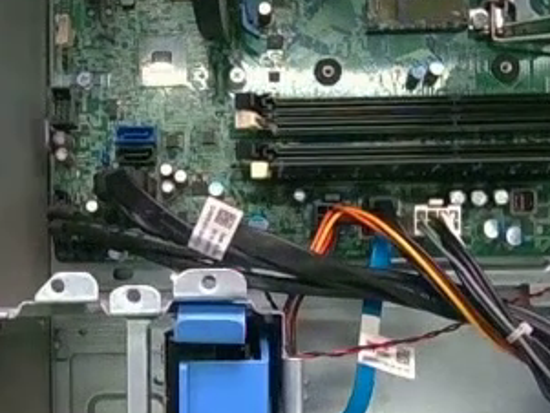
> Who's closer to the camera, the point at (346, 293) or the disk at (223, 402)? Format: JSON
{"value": "disk at (223, 402)"}
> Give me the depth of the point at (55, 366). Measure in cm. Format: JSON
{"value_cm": 31.3}
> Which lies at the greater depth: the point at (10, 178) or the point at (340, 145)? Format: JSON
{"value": "point at (340, 145)"}
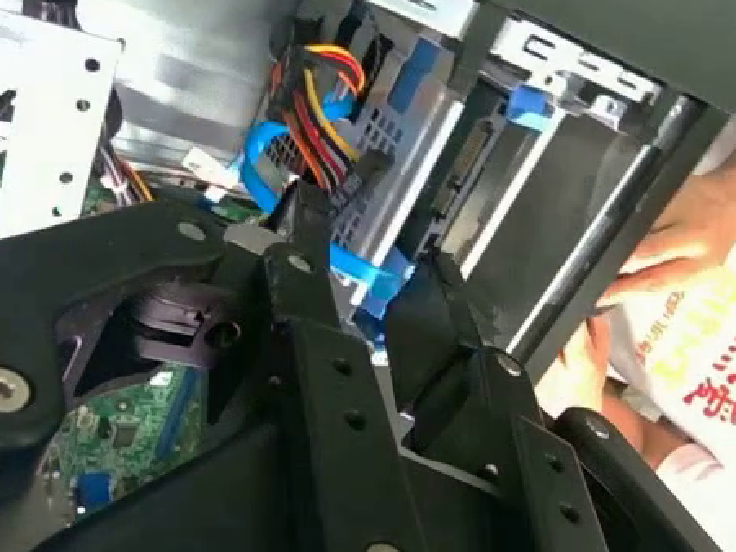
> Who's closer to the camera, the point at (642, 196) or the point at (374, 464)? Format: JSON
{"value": "point at (374, 464)"}
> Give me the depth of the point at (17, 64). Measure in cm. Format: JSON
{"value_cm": 14.1}
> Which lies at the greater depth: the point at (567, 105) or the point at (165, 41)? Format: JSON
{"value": "point at (165, 41)"}
